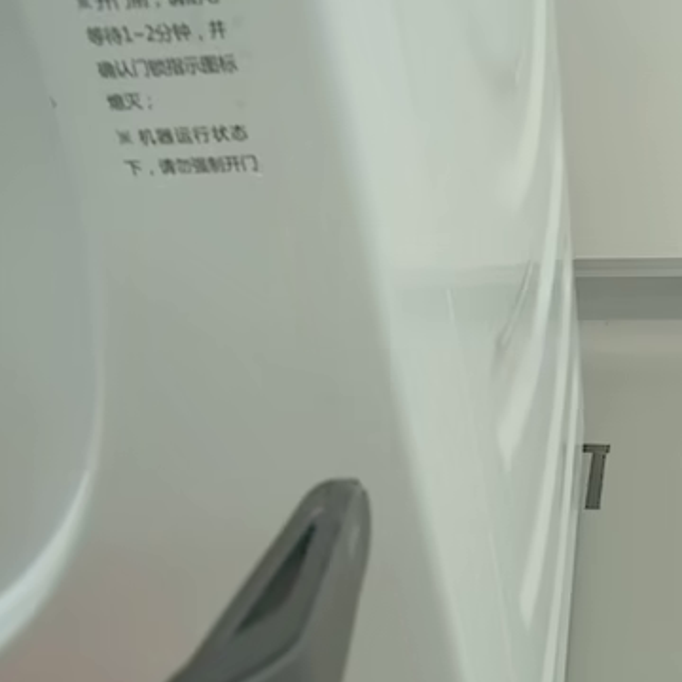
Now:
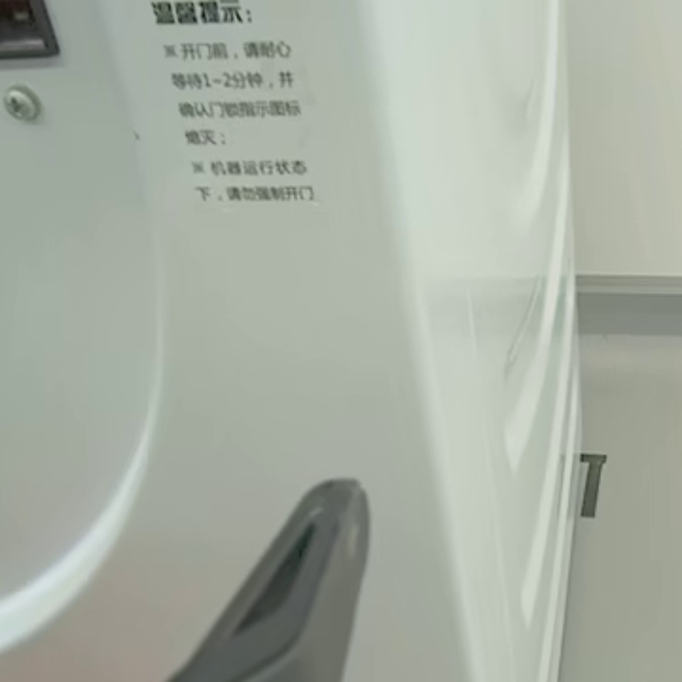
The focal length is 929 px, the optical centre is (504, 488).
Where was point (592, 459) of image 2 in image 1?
[595, 449]
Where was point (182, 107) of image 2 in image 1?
[102, 66]
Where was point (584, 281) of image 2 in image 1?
[583, 265]
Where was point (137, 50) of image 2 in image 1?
[46, 1]
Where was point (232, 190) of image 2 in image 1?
[165, 162]
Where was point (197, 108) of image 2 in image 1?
[119, 68]
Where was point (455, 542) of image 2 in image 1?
[438, 548]
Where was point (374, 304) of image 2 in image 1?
[332, 285]
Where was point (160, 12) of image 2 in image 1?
out of view
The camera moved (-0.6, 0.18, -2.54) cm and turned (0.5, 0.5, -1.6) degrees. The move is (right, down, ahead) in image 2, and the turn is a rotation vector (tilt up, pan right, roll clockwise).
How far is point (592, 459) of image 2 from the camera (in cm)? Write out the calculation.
Same point in image 1: (595, 449)
Lens distortion: small
Without the rotation = (595, 449) rotated by (-0.5, -0.5, 1.6) degrees = (588, 460)
Disparity in x = 588 - 592 = -4 px, too small to triangulate
Estimated depth ≈ 81.1 cm
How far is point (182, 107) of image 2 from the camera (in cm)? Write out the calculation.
Same point in image 1: (102, 66)
Lens distortion: small
Without the rotation = (102, 66) rotated by (-0.5, -0.5, 1.6) degrees = (106, 63)
Disparity in x = 106 - 182 = -76 px
Pixels from centre = 106 - 504 = -398 px
Depth = (focal length · move right - pixels from centre · move ahead) / disparity = (929 · (-0.6) - (-398) · (-2.54)) / (-76) = (-557.4 - 1010.92) / (-76) = -1568.32 / (-76) = 20.6 cm
